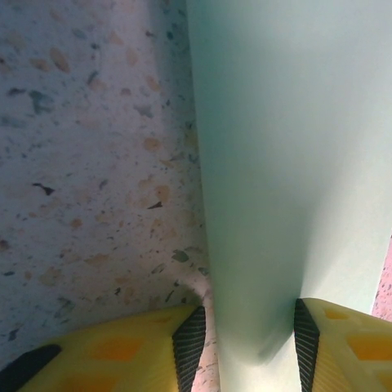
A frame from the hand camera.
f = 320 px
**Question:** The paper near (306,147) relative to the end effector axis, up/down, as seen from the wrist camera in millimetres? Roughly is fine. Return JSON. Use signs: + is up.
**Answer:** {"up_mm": 47}

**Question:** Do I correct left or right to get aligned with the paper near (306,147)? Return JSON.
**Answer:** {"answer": "right"}

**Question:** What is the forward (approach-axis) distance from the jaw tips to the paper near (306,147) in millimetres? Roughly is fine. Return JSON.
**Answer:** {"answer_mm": 10}

